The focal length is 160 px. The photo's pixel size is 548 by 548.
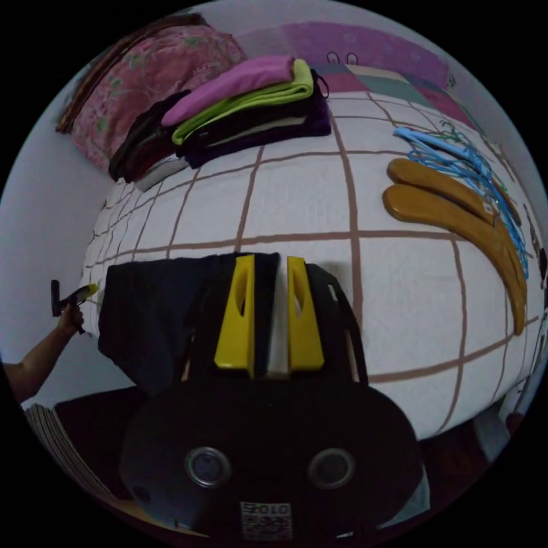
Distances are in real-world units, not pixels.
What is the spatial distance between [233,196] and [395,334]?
43.4cm

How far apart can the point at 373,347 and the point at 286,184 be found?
35.4cm

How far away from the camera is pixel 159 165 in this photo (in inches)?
17.11

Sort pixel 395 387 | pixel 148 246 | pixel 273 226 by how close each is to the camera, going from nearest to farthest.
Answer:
pixel 395 387 → pixel 273 226 → pixel 148 246

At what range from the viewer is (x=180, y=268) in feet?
1.082

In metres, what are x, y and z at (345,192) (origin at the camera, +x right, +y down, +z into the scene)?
(0.142, -0.177, 0.272)

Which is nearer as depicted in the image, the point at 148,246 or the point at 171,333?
the point at 171,333

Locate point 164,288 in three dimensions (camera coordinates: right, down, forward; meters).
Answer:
(-0.269, 0.019, 0.333)

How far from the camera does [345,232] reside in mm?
256

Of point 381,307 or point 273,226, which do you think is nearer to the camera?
point 381,307

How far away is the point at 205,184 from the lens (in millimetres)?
397

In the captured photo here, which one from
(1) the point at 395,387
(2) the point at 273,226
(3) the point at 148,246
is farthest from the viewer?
(3) the point at 148,246

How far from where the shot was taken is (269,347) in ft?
0.802

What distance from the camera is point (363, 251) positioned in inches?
9.44

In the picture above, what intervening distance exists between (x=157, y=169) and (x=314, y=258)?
2.334 ft

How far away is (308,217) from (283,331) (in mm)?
209

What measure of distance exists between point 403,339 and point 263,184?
412 millimetres

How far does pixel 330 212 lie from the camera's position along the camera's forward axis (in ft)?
0.889

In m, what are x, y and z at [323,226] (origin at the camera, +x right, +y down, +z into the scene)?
(0.087, -0.096, 0.269)

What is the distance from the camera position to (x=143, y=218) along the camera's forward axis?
0.476 metres

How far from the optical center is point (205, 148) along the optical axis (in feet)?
1.242

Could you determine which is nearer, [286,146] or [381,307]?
[381,307]

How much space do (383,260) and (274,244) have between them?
0.634ft
